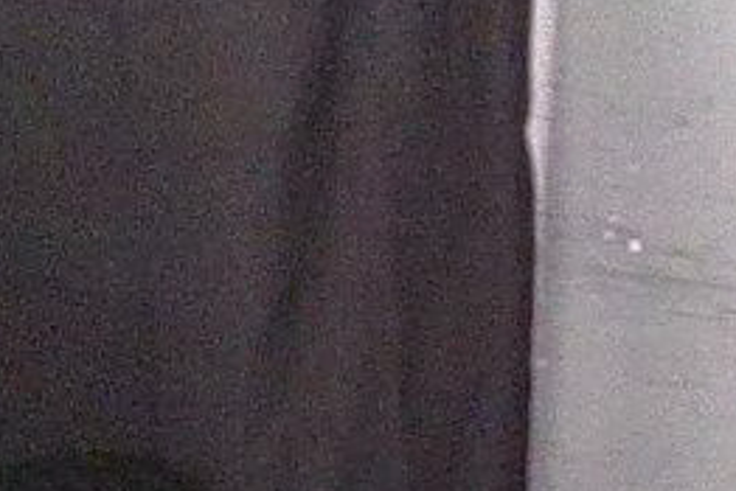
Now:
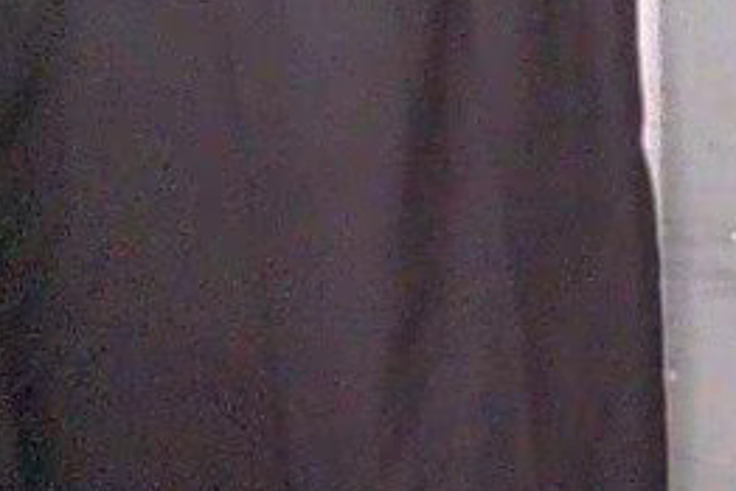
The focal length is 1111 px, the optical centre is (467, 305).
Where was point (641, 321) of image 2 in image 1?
[513, 309]
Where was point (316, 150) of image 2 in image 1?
[203, 118]
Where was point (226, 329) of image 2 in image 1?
[101, 288]
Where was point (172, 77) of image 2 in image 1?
[60, 35]
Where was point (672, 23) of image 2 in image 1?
[565, 22]
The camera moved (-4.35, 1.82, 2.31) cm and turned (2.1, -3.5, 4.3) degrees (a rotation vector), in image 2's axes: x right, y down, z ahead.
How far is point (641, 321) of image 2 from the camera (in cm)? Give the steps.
Match in image 1: (513, 309)
Lens distortion: small
With the camera's turn undone = (513, 309) rotated by (-2.1, 3.5, -4.3) degrees = (583, 344)
Parallax in x = 583 - 641 = -58 px
Pixels from centre = 583 - 467 = 116 px
Depth = (focal length * move right - pixels from centre * move ahead) / parallax = (1111 * (-4.35) - 116 * 2.31) / (-58) = (-4832.85 - 267.96) / (-58) = -5100.81 / (-58) = 87.9 cm
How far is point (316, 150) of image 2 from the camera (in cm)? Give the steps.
Match in image 1: (203, 118)
Lens distortion: small
With the camera's turn undone = (203, 118) rotated by (-2.1, 3.5, -4.3) degrees = (263, 179)
Parallax in x = 263 - 316 = -53 px
Pixels from centre = 263 - 467 = -204 px
Depth = (focal length * move right - pixels from centre * move ahead) / parallax = (1111 * (-4.35) - (-204) * 2.31) / (-53) = (-4832.85 - (-471.24)) / (-53) = -4361.61 / (-53) = 82.3 cm
